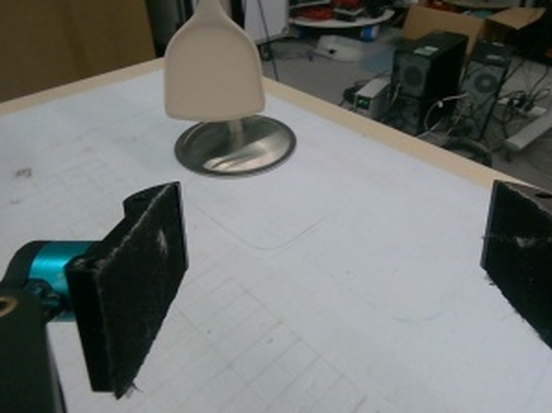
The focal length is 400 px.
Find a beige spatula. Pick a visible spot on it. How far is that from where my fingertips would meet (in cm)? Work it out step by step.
Where the fingertips would meet: at (324, 213), depth ~ 11.2 cm
Beige spatula: at (215, 93), depth ~ 43.8 cm
Forward = object depth - fingertip depth = 43.8 - 11.2 = 32.6 cm
Right of the fingertips ~ -9.2 cm
Down from the fingertips ~ -11.1 cm
Total distance = sqrt(forward**2 + right**2 + down**2) = sqrt(32.6**2 + (-9.2)**2 + (-11.1)**2) = 35.6 cm
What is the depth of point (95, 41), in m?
1.833
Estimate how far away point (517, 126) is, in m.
1.856
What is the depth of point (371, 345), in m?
0.280
